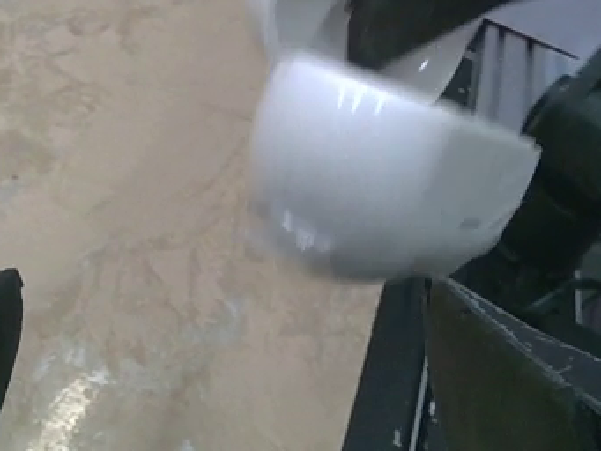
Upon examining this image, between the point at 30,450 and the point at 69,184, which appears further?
the point at 69,184

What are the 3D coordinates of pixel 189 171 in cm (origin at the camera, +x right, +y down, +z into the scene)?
(-7.2, -3.5, 43.7)

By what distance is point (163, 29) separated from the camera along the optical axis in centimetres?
52.4

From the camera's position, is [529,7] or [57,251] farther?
[529,7]

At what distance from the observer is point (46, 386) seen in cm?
32.2

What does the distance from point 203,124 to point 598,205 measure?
25.1 centimetres

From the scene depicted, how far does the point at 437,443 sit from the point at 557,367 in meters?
0.290

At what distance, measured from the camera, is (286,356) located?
0.375 m

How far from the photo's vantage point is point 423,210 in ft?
0.270

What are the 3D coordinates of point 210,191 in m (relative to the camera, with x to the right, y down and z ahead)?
(-0.057, -0.022, 0.432)

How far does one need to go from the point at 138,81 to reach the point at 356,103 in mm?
428

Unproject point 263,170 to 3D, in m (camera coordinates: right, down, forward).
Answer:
(-0.005, -0.007, 0.082)

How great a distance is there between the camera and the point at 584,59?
67.5cm

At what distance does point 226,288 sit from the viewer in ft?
1.279

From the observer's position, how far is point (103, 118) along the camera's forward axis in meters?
0.443

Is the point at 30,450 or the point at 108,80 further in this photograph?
the point at 108,80

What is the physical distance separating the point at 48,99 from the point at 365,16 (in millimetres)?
388

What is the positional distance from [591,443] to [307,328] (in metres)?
0.315

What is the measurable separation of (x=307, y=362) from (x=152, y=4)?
32.6 centimetres

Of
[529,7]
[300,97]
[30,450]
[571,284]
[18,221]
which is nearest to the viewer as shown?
[300,97]

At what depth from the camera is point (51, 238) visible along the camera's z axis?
1.224ft

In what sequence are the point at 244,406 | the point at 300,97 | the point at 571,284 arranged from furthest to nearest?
the point at 571,284
the point at 244,406
the point at 300,97

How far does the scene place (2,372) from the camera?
0.133 metres
